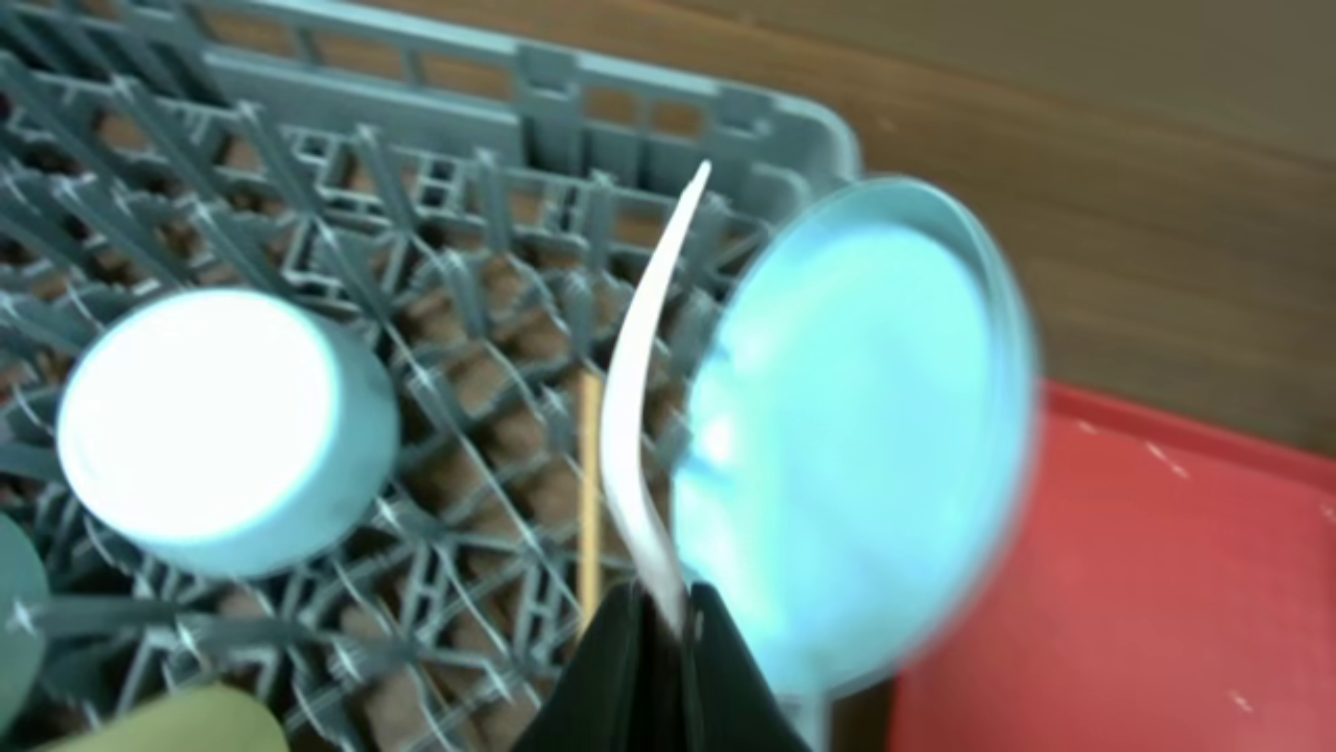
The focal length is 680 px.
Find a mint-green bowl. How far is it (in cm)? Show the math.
Location: (220, 427)
Opposite edges: (146, 549), (306, 309)
Apparent span = sqrt((306 - 146)^2 + (549 - 309)^2) = 288 px
Physical span ≈ 10.2 cm
Depth = focal length * physical span / apparent span = 680 * 10.2 / 288 = 24.1 cm
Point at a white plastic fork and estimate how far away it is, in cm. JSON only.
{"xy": [625, 418], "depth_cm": 10.3}
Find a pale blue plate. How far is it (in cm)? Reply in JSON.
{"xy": [856, 437], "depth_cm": 25.3}
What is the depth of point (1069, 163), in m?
0.46
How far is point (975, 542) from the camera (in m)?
0.17
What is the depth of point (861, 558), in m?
0.23
